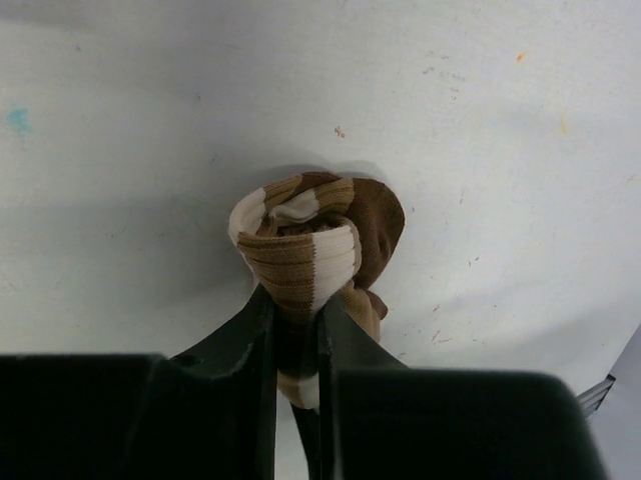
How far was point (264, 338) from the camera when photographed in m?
0.10

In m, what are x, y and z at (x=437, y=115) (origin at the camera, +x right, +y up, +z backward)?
(0.054, 0.058, -0.178)

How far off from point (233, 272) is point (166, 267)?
2.7 cm

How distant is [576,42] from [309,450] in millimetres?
240

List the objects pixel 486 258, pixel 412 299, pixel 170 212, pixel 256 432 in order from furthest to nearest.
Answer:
pixel 486 258 → pixel 412 299 → pixel 170 212 → pixel 256 432

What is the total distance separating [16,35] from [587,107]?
28.1cm

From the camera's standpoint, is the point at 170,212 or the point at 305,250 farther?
the point at 170,212

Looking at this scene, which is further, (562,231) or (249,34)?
(562,231)

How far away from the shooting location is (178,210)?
0.447 ft

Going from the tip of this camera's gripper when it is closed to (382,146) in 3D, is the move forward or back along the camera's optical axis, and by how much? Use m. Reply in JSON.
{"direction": "forward", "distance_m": 0.021}

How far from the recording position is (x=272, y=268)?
0.11 m

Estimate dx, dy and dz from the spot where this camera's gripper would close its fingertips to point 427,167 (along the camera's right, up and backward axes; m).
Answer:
(0.058, 0.054, -0.041)

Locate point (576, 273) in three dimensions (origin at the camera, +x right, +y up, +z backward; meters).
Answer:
(0.234, -0.028, -0.353)

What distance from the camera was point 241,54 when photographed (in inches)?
4.86

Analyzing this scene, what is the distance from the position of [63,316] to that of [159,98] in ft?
0.26

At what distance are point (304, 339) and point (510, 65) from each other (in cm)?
16.5

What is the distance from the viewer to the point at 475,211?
0.747ft

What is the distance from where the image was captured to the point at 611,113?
0.843ft

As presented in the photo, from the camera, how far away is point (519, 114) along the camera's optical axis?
20.8 centimetres

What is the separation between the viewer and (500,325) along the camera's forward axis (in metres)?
0.32

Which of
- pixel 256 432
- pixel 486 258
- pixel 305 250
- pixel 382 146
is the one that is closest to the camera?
pixel 256 432

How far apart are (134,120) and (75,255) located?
0.05 m

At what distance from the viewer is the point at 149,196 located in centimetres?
12.9

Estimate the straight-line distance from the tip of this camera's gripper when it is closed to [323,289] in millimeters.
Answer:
34

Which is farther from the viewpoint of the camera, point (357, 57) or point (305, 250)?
point (357, 57)

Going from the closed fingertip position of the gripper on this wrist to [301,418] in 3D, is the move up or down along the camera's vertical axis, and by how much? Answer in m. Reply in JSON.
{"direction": "down", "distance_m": 0.051}

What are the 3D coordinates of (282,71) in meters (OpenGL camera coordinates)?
(-0.012, 0.058, -0.133)
